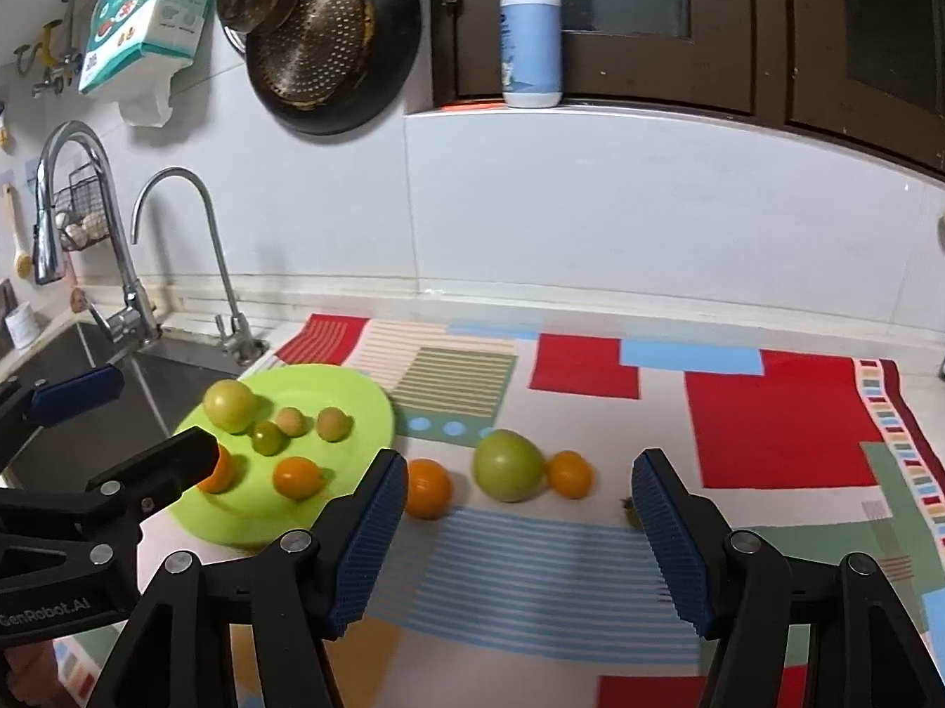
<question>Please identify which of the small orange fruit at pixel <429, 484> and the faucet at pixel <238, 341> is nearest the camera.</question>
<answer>small orange fruit</answer>
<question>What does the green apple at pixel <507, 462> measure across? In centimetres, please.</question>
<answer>5.0</answer>
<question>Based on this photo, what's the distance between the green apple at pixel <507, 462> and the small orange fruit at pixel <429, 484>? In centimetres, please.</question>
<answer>5.3</answer>
